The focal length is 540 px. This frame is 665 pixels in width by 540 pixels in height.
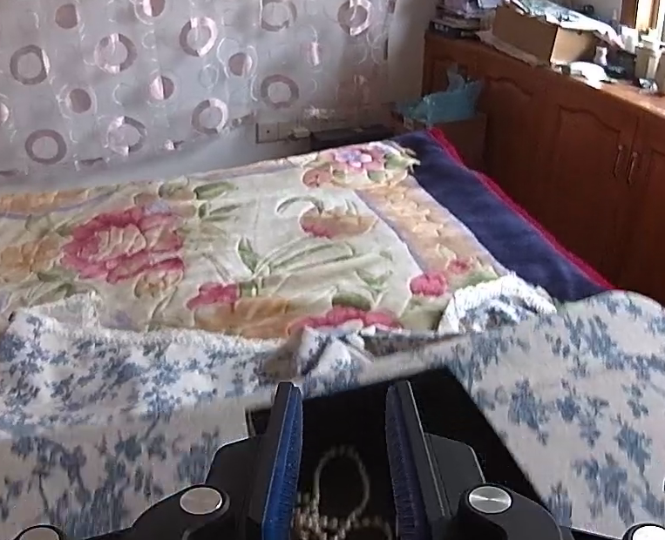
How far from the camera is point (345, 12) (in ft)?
6.366

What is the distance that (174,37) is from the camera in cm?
178.5

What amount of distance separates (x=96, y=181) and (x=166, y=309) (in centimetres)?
128.1

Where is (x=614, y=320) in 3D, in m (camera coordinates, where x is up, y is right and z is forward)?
(-0.048, 0.260, 0.447)

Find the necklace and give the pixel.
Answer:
(338,530)

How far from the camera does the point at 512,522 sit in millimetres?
70

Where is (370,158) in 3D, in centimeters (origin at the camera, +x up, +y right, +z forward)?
(30.3, 10.4, 144.2)

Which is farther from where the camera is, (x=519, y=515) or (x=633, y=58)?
(x=633, y=58)

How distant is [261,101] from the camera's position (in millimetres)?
2041

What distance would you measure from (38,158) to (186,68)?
660 millimetres

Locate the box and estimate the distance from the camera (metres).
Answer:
(456, 400), 0.314 metres

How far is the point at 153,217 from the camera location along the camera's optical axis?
1178 mm

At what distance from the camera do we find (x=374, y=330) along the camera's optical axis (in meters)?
0.842

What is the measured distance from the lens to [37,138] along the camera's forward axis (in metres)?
1.755

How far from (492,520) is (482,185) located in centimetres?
131.3

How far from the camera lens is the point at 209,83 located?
1.927 m

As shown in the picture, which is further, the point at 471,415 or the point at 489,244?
the point at 489,244

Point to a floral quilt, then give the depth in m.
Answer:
(190,247), 1.087 m

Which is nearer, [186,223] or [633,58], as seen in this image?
[186,223]

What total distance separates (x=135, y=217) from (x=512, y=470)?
1.088m
